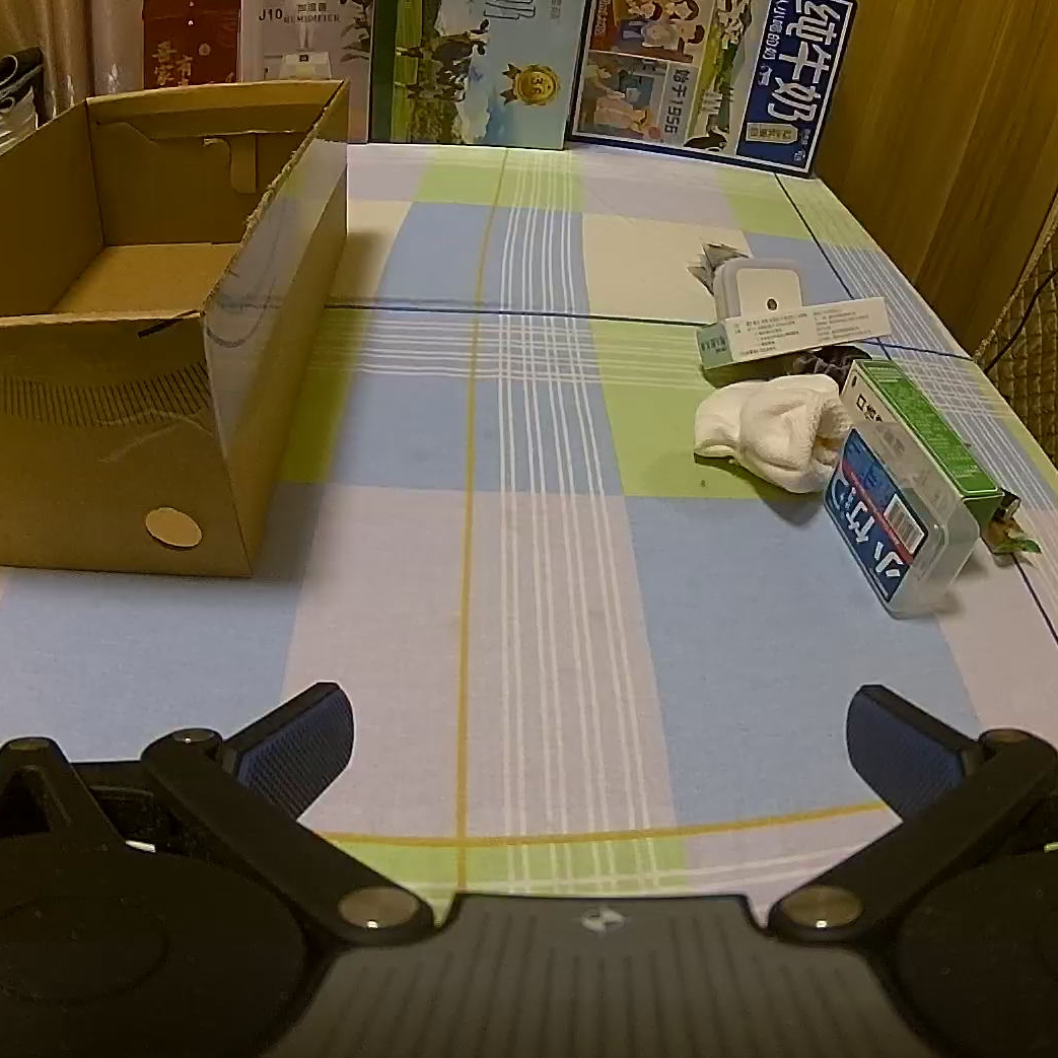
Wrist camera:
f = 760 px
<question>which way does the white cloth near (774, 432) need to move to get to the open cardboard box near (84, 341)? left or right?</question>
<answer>Left.</answer>
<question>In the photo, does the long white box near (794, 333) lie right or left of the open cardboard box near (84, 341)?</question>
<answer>Right.</answer>
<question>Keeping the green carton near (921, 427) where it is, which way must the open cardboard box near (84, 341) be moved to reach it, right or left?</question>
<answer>Right.</answer>
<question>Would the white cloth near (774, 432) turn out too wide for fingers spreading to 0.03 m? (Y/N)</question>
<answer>Y.</answer>
